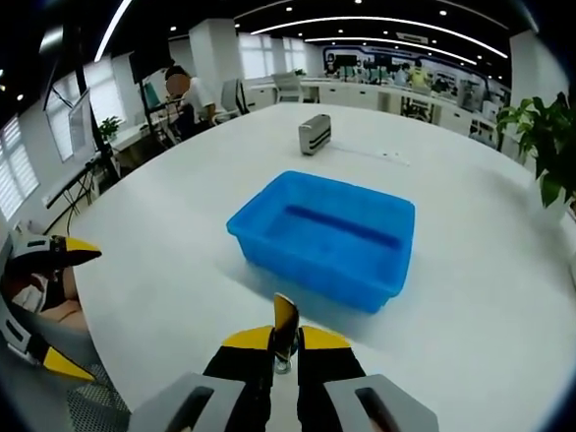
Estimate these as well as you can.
How much farther the surface at (x=321, y=92) is than the surface at (x=245, y=335) from the camera: 2.159 m.
The distance between the lens and the surface at (x=456, y=201) is 0.278 m.
The camera is separated from the surface at (x=402, y=354) by 0.129 m.
In this image, the depth of the surface at (x=201, y=250) is roughly 0.246 m.
The distance between the camera and the surface at (x=358, y=321) comes out to 0.162 m.
The surface at (x=347, y=294) is at a depth of 0.164 m.
